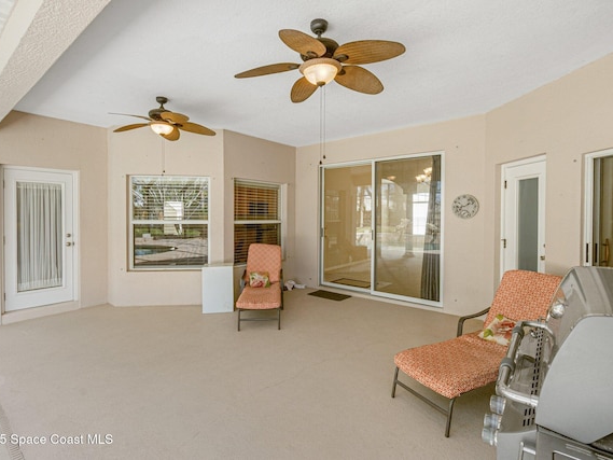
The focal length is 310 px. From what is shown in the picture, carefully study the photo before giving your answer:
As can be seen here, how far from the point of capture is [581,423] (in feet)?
2.71

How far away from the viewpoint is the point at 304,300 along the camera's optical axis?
5.09 m

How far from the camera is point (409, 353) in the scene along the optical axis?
2268mm

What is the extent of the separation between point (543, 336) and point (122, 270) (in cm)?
506

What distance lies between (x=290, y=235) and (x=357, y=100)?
9.96 ft

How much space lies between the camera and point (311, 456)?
1770 mm

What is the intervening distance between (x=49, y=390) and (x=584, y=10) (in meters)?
4.72

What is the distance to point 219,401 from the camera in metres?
2.29

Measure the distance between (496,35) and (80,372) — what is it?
4.36m

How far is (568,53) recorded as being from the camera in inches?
99.8

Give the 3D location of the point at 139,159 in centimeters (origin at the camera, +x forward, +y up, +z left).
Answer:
(466, 105, 250)

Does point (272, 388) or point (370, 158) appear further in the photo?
point (370, 158)

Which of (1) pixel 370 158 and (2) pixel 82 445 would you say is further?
(1) pixel 370 158

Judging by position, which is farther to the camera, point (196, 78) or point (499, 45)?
point (196, 78)

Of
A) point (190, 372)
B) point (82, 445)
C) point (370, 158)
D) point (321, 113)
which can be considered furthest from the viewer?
point (370, 158)

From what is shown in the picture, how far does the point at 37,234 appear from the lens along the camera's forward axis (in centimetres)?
427

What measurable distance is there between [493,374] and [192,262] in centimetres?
426

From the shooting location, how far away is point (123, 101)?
366cm

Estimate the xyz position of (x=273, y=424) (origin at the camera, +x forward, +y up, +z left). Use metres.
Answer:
(2.04, -1.28, 0.22)

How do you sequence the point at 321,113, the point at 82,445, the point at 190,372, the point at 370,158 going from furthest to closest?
the point at 370,158
the point at 321,113
the point at 190,372
the point at 82,445

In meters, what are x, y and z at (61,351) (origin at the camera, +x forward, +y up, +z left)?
(3.12, -1.22, 2.44)

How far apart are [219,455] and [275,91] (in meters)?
3.23

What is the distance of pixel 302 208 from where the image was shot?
6021 millimetres
